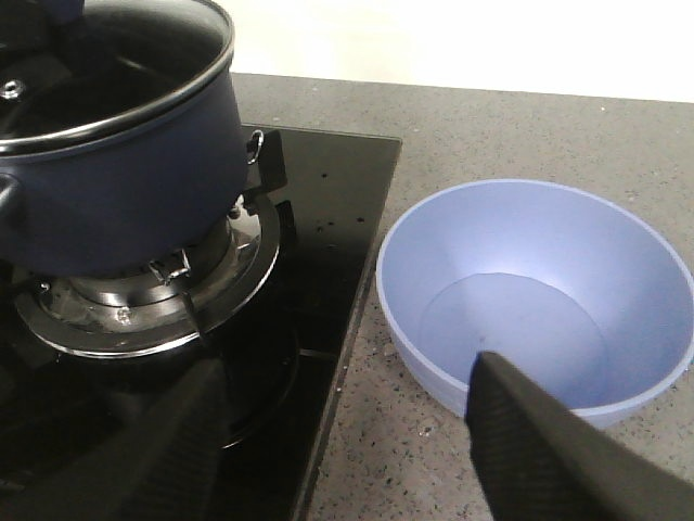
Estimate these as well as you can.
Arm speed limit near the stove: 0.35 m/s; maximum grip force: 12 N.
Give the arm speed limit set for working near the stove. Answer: 0.35 m/s
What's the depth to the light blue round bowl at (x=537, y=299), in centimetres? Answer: 32.8 cm.
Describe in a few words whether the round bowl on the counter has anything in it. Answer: empty
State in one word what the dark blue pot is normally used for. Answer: cooking
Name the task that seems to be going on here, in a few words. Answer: handling cookware in a kitchen
